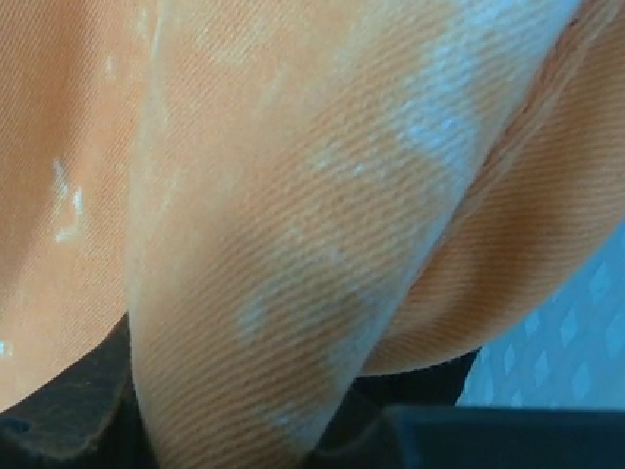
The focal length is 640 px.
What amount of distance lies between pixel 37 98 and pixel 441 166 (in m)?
0.118

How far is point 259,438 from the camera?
70mm

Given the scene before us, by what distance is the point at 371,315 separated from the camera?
7.4cm

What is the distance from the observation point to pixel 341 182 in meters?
0.069

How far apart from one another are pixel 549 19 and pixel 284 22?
0.097 ft

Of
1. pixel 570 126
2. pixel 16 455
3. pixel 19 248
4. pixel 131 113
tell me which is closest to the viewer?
pixel 16 455

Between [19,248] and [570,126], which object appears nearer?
[570,126]

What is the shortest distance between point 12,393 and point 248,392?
0.138 meters

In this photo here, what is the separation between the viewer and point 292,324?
0.071 m

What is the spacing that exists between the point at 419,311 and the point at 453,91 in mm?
45

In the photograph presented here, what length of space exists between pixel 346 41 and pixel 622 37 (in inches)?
1.62

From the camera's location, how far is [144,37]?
0.139 metres

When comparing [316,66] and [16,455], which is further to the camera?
[316,66]

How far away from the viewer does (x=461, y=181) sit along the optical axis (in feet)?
0.239

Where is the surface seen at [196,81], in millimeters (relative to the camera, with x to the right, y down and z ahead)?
(-17, -22, 90)

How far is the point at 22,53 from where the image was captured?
0.145 m

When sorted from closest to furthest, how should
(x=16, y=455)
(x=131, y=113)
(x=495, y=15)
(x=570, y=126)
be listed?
(x=16, y=455)
(x=495, y=15)
(x=570, y=126)
(x=131, y=113)

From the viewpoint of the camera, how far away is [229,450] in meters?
0.073

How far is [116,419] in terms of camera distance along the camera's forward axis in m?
0.074

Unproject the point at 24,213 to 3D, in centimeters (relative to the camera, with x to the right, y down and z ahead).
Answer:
(-7.8, -0.6, 16.3)

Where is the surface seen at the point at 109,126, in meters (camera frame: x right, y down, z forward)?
(-0.050, -0.027, 0.151)
